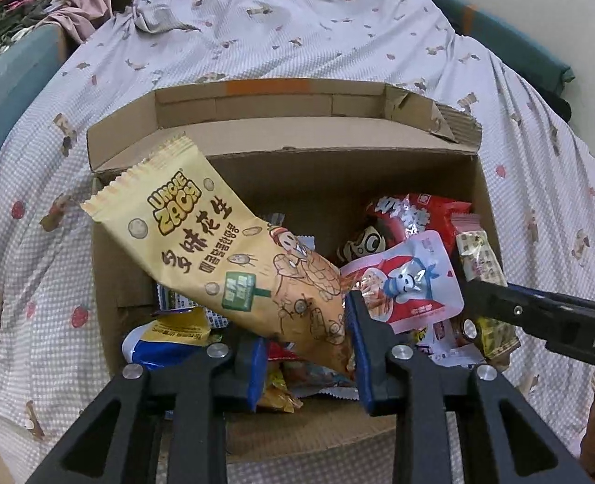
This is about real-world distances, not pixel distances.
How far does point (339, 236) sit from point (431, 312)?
12.4 centimetres

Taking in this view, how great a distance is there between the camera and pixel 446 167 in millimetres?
207

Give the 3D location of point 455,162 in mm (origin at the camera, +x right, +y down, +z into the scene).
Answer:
(128, -63, 200)

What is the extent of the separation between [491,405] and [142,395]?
8.6 cm

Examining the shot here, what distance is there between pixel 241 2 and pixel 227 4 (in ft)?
0.150

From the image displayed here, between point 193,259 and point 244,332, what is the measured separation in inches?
1.08

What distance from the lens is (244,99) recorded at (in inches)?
11.51

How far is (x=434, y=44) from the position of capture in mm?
566

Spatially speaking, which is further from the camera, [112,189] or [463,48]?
[463,48]

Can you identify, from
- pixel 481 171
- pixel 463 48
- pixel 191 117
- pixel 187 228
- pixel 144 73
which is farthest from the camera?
pixel 463 48

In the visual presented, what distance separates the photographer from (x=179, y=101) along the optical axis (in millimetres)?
276

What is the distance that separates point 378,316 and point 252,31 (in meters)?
0.742

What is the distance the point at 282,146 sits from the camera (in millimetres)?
161

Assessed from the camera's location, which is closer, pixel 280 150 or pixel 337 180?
pixel 280 150

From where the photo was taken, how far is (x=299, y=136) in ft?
0.619

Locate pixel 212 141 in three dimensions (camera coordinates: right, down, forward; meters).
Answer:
(-0.060, -0.069, 0.184)

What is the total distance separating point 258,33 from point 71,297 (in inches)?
27.45

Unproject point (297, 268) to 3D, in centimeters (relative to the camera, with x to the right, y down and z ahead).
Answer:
(0.0, 0.9, 10.0)

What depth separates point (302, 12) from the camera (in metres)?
0.636

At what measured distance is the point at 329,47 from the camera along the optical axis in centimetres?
51.2

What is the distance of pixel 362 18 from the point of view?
28.10 inches

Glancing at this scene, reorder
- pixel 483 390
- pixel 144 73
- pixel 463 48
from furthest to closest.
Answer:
1. pixel 463 48
2. pixel 144 73
3. pixel 483 390

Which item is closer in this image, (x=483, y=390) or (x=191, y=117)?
(x=483, y=390)
